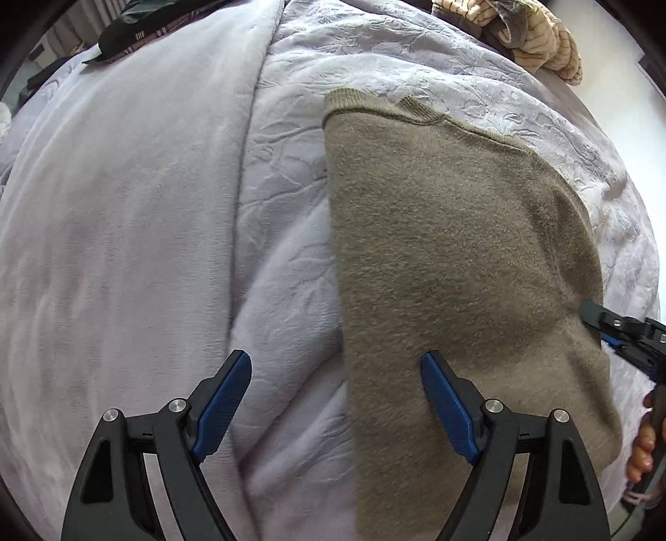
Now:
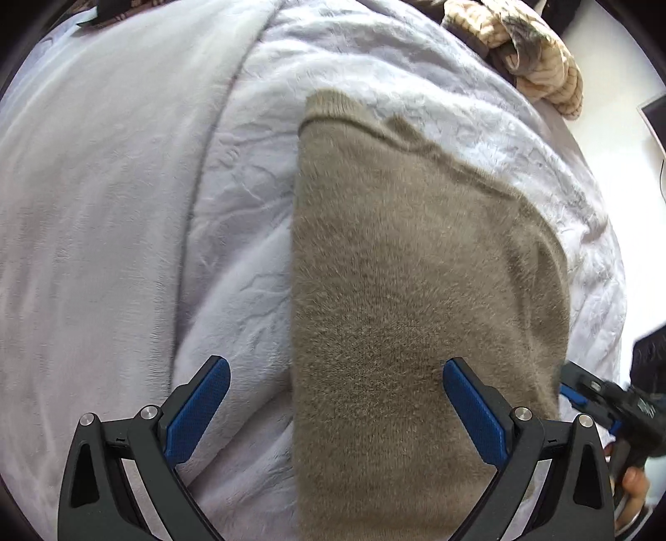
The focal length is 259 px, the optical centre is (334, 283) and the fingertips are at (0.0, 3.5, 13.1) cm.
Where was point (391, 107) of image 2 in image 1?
[399, 92]
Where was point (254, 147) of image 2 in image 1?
[286, 142]
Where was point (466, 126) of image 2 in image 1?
[472, 101]
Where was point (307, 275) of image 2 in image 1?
[346, 236]
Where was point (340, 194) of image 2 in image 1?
[366, 164]
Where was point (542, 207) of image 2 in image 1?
[557, 167]
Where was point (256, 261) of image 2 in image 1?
[301, 236]
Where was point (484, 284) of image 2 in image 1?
[508, 229]
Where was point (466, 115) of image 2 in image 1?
[469, 90]
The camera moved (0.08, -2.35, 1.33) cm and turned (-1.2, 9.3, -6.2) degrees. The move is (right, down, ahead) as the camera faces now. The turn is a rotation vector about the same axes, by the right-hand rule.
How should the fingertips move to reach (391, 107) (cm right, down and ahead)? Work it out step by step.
In image 1: (399, 92)
Lens distortion: too large to triangulate
Depth ≈ 16.6 cm
Right of the camera ≈ 4.5 cm
Down from the camera ≈ -14.0 cm
From the fingertips = (right, down, depth) - fingertips = (4.5, -14.0, 16.6) - (0.0, 3.5, 13.1) = (4.5, -17.5, 3.5) cm
Between the fingers? no
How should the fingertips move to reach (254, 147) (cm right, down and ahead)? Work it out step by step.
In image 1: (286, 142)
Lens distortion: too large to triangulate
Depth ≈ 14.0 cm
Right of the camera ≈ -5.0 cm
Down from the camera ≈ -8.5 cm
From the fingertips = (right, down, depth) - fingertips = (-5.0, -8.5, 14.0) - (0.0, 3.5, 13.1) = (-5.0, -12.0, 0.9) cm
Between the fingers? no
